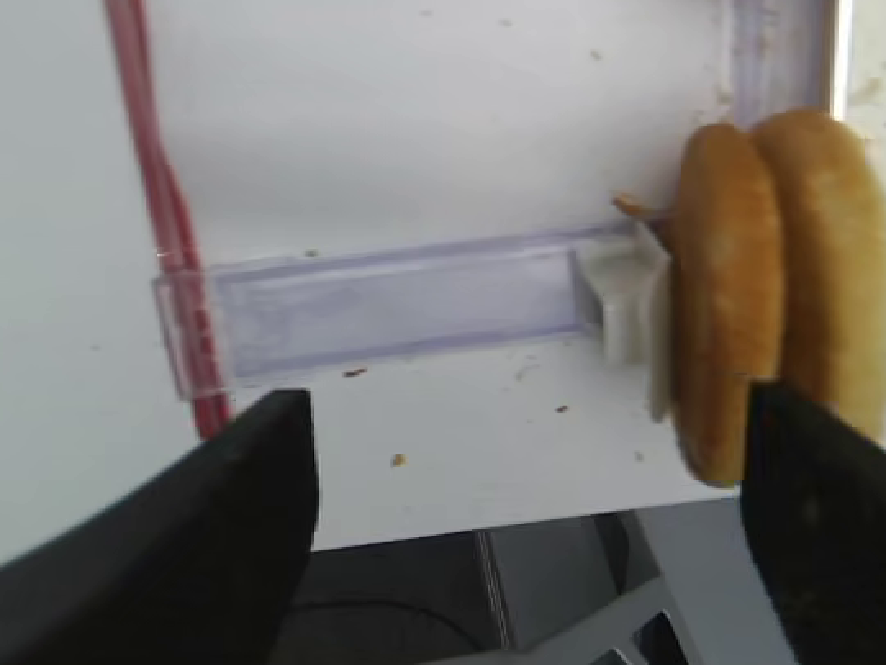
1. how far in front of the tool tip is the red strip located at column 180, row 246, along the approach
0.118 m.
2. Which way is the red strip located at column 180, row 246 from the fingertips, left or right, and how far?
Left by 0.100 m.
